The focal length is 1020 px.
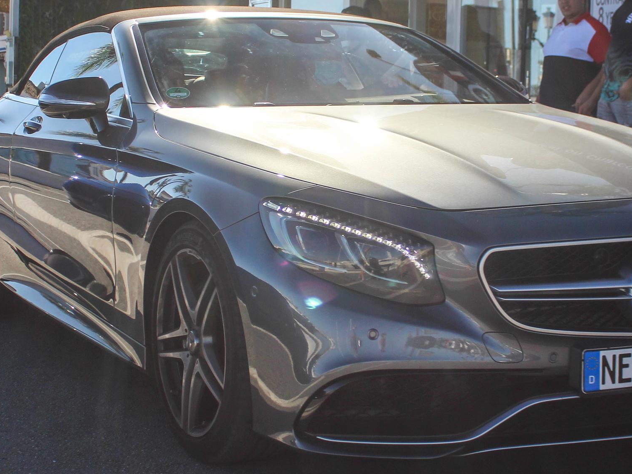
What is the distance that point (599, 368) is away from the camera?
249cm

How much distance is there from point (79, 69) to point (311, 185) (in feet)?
6.99

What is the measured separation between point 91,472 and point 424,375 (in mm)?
1152

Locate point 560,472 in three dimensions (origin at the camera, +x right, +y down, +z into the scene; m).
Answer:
(0.70, 0.68, 2.88)

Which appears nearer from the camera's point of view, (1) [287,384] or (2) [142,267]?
(1) [287,384]

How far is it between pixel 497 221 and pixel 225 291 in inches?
30.4

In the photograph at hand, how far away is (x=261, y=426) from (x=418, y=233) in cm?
67

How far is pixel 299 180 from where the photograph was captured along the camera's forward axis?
2.72m

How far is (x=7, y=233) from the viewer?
470 centimetres

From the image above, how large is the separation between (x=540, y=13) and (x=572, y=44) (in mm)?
2709

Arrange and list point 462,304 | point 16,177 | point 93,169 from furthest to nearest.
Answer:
point 16,177, point 93,169, point 462,304

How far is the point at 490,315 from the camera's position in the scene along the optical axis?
247cm

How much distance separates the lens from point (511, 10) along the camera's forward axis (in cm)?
1066

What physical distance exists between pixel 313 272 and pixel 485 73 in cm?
225

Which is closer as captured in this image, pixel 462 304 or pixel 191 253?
pixel 462 304

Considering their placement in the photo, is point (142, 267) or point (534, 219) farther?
point (142, 267)

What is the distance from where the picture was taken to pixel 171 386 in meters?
3.24

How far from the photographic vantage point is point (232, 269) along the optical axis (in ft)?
9.02

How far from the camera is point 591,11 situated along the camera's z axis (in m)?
9.14

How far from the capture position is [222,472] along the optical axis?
118 inches

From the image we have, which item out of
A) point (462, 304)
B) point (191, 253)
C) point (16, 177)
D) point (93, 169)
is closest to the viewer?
point (462, 304)

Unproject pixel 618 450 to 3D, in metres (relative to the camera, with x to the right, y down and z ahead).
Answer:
(0.92, 0.65, 3.05)

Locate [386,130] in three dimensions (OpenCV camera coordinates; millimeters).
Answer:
(224, -339, 3225)
